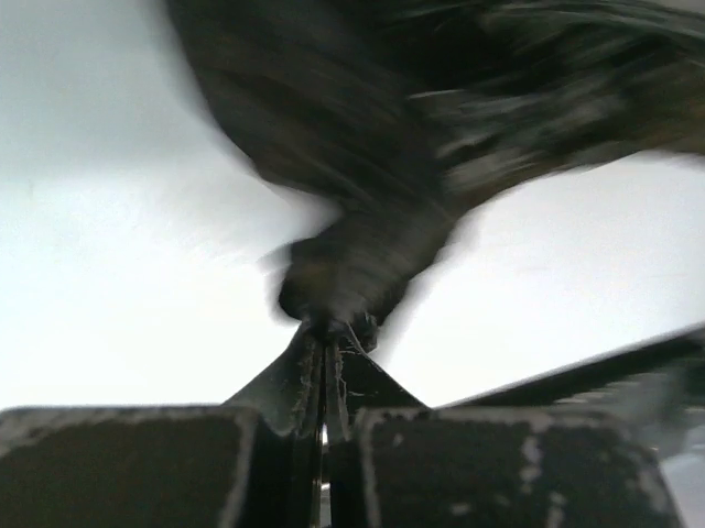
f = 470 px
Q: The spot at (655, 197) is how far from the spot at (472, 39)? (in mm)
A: 194mm
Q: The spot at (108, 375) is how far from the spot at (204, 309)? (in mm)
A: 56mm
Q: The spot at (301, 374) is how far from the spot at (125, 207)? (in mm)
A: 141mm
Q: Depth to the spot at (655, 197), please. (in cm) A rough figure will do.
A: 31cm
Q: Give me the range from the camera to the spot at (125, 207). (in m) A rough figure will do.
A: 0.20m
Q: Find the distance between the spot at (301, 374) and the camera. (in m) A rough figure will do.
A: 0.09m
